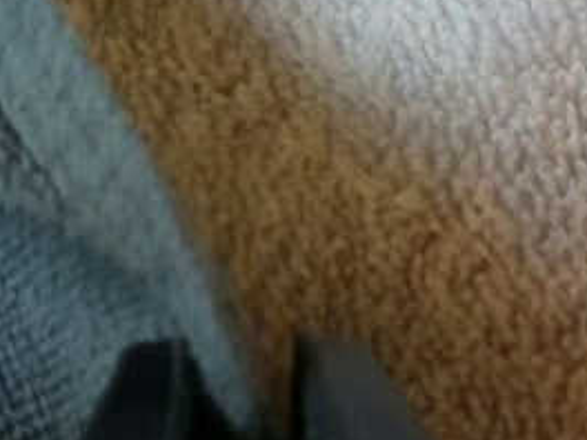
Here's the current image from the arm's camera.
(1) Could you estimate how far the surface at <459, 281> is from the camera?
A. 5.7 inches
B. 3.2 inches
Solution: A. 5.7 inches
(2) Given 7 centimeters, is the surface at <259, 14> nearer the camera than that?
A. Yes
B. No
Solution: B. No
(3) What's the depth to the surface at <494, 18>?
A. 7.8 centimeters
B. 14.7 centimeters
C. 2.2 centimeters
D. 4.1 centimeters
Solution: B. 14.7 centimeters
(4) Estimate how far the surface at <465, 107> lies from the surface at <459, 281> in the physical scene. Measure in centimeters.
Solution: 1.8 centimeters
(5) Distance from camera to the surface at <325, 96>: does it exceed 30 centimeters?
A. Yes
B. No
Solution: B. No
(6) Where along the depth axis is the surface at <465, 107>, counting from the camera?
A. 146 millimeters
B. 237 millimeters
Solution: A. 146 millimeters
